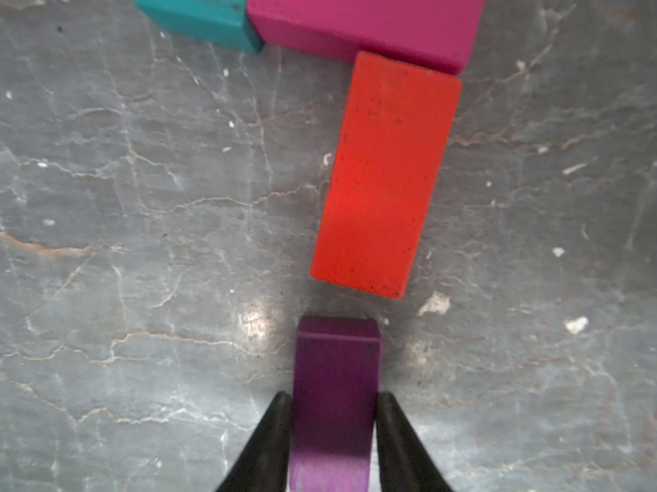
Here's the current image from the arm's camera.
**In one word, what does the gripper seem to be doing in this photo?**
Arranging

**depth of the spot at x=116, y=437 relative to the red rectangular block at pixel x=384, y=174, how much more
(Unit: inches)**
approx. 1.6 inches

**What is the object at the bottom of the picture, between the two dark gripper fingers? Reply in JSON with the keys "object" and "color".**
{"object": "rectangular block", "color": "purple"}

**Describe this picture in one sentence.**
A gripper with two dark fingers holds a purple rectangular block over a dark gray, cracked-looking surface, with a red block ahead of it and magenta and teal blocks at the top edge.

